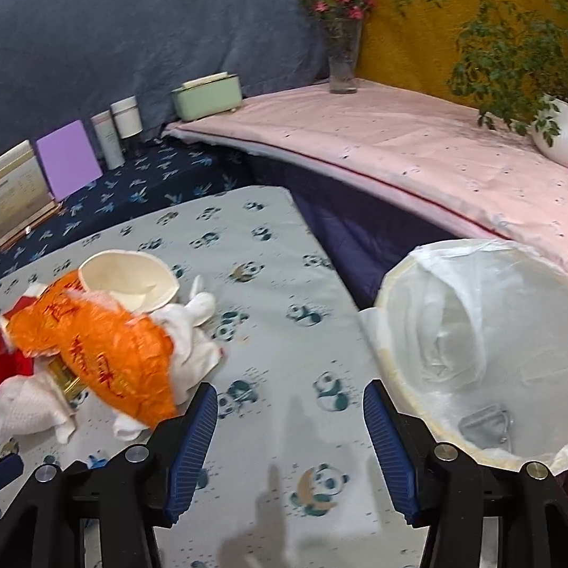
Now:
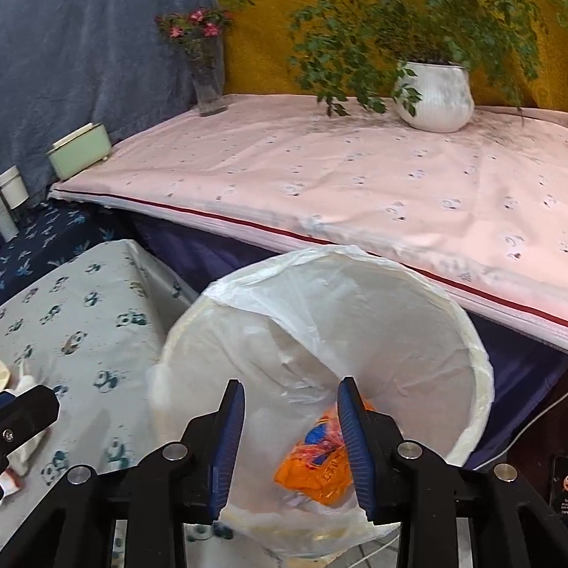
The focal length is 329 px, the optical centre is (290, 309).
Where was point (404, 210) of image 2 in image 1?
[561, 229]
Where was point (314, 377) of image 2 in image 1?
[450, 357]
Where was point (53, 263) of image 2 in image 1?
[170, 197]
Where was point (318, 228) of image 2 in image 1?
[502, 225]
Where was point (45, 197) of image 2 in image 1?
[159, 134]
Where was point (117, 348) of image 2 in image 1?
[310, 286]
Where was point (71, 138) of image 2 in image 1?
[204, 81]
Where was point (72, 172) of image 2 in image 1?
[198, 115]
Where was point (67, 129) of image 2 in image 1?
[195, 73]
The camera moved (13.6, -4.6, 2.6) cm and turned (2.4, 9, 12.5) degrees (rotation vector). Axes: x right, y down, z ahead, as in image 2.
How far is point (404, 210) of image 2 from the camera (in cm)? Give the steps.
Match in image 1: (561, 229)
Lens distortion: too large to triangulate
Depth by eye ~ 31.3 cm
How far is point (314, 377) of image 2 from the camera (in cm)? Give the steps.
Match in image 1: (450, 357)
Lens distortion: too large to triangulate
Depth by eye ~ 39.8 cm
